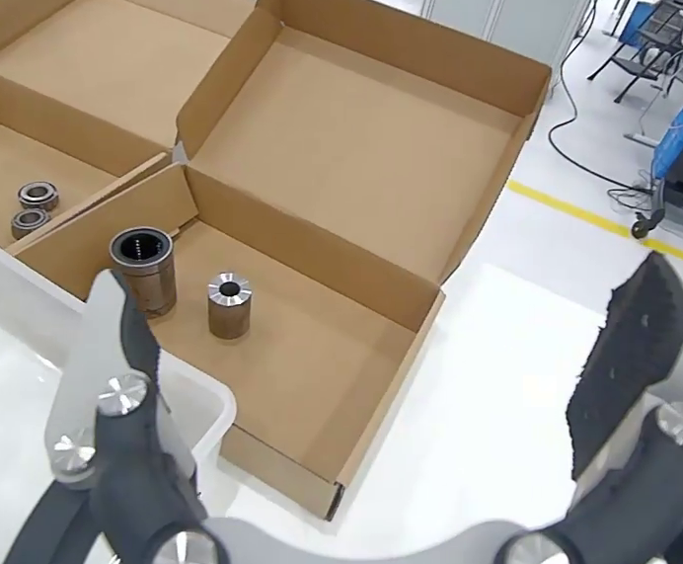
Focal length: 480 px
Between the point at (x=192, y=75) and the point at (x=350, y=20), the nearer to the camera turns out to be the point at (x=350, y=20).
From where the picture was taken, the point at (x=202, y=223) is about 53.8 centimetres away.
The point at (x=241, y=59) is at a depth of 49.8 centimetres.
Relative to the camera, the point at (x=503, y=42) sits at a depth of 251.4 centimetres.
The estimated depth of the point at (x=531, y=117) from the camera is 43.6 centimetres.
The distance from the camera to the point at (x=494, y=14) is 242.5 centimetres.
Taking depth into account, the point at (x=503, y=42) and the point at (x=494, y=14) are 16.7 centimetres apart.
